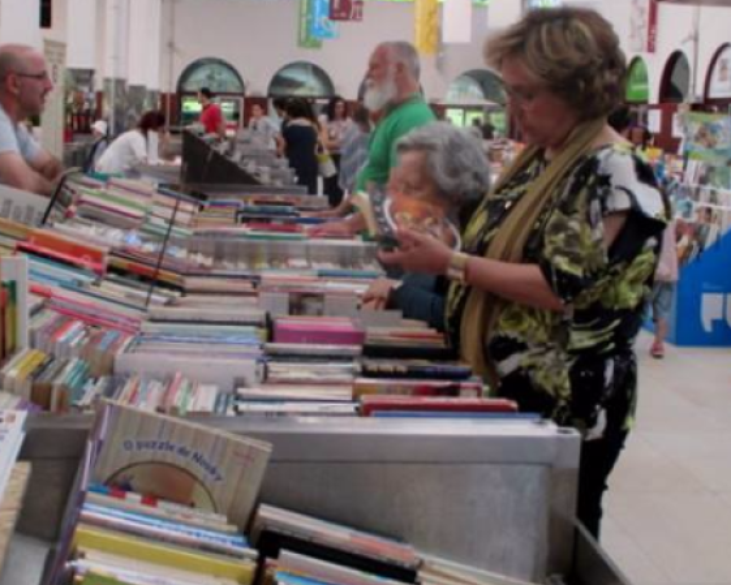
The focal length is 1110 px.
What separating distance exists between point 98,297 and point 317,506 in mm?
957

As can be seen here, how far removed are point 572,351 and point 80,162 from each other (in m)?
11.5

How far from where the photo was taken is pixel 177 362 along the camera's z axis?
191 centimetres

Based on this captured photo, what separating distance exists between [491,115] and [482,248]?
2942 centimetres

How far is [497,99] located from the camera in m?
30.2

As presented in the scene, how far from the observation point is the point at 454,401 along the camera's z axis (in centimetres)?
182

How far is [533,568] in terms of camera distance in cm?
171

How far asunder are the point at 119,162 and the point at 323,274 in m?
5.89

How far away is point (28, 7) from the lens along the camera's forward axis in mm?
10560

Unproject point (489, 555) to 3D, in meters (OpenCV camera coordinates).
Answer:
(0.19, 0.40, 1.71)

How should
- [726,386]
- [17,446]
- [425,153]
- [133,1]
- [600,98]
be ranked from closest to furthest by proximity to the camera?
[17,446] < [600,98] < [425,153] < [726,386] < [133,1]

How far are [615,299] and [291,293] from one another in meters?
1.04

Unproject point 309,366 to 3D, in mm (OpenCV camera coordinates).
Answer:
(-103, 137, 2048)

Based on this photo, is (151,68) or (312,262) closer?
(312,262)

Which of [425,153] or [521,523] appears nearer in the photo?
[521,523]

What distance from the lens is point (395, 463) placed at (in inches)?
65.6

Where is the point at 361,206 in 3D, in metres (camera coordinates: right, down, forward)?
(-0.02, -0.34, 4.41)

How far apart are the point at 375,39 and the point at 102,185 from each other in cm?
2703

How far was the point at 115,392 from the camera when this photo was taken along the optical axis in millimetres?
1800

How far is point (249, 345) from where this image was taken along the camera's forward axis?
2102mm

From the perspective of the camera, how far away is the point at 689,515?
172 inches

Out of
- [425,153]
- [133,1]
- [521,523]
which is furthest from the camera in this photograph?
[133,1]

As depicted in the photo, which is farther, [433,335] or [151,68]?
[151,68]
